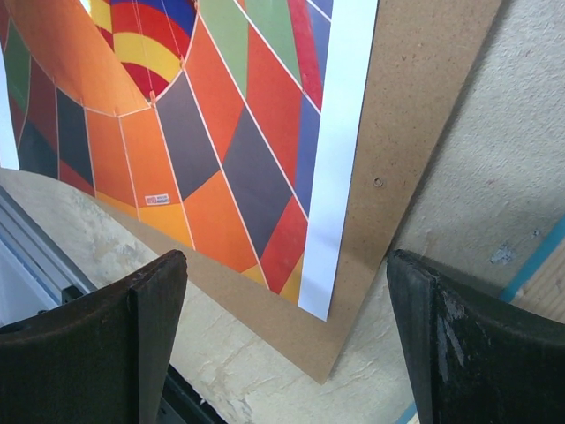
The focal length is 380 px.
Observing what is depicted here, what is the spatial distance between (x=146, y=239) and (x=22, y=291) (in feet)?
0.99

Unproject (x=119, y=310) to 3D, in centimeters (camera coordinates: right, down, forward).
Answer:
(-3.9, 2.4, 9.2)

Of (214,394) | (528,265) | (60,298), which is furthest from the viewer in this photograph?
(60,298)

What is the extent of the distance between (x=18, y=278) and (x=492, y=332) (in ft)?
1.69

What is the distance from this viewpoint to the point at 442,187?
5.16 inches

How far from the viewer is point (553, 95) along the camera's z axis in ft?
0.34

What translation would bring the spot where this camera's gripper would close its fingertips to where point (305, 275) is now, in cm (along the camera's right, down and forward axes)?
(0.9, 1.2, 3.2)

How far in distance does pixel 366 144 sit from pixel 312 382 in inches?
5.33

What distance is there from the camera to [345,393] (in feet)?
0.63

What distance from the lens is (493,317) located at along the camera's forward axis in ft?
0.26

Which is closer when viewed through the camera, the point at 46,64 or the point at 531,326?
the point at 531,326

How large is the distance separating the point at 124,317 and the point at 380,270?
0.10m

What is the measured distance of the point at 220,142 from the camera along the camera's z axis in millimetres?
186

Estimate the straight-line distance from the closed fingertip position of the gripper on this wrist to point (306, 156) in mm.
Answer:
42

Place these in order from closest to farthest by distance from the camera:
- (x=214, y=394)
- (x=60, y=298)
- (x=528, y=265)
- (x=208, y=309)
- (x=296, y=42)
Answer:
(x=528, y=265), (x=296, y=42), (x=208, y=309), (x=214, y=394), (x=60, y=298)

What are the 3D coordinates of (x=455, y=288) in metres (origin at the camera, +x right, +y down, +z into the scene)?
(0.046, 0.021, 0.101)

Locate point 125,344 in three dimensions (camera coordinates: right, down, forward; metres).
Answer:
(-0.039, 0.033, 0.095)

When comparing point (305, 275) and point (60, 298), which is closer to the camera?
point (305, 275)

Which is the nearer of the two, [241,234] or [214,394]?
[241,234]

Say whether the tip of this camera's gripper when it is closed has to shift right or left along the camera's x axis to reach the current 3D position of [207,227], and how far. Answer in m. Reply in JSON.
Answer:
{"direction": "left", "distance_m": 0.043}

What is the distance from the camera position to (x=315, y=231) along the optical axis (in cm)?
16.9

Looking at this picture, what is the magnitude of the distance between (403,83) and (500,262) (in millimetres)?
69

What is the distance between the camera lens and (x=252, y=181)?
0.595 ft

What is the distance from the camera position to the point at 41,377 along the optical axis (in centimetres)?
6.3

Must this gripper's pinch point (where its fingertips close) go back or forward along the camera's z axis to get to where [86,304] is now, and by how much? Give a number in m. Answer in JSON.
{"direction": "back", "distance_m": 0.057}

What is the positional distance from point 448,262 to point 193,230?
13.9cm

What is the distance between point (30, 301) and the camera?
0.45 m
